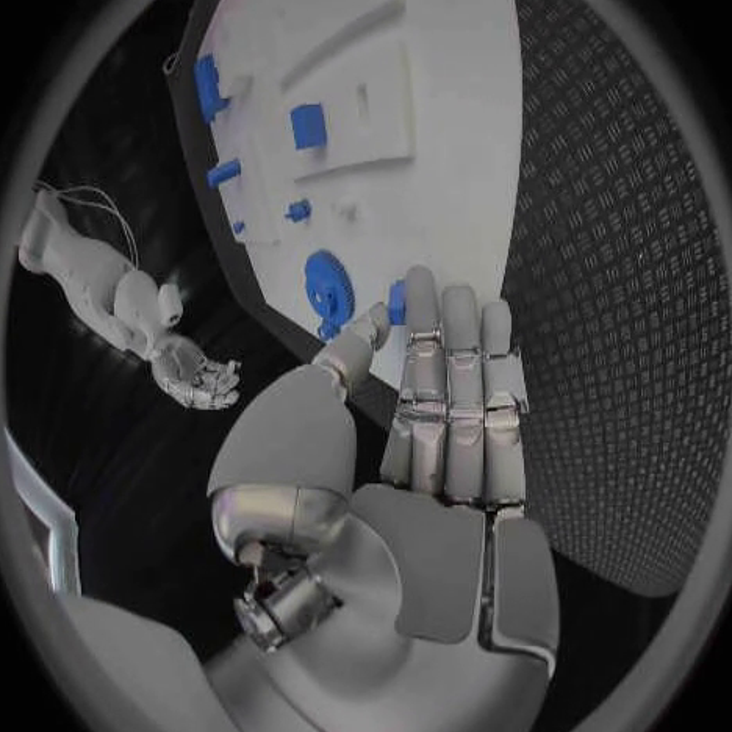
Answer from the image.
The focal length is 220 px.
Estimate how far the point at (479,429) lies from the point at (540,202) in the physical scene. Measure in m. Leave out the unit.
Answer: 0.088
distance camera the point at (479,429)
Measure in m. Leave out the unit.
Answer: 0.083
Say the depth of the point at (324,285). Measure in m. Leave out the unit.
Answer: 0.181
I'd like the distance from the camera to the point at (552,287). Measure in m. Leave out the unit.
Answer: 0.077
